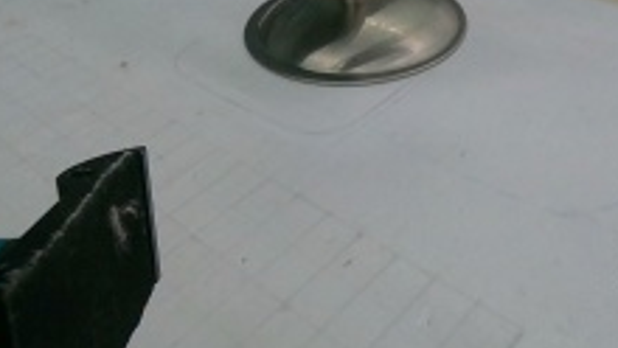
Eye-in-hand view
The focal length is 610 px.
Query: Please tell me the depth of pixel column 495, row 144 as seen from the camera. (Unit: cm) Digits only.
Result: 30.1
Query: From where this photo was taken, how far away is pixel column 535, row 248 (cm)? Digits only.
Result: 25.0
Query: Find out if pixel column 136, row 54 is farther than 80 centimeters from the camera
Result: No
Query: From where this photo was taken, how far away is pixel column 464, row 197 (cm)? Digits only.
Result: 27.6
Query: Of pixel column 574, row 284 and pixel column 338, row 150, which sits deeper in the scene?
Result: pixel column 338, row 150
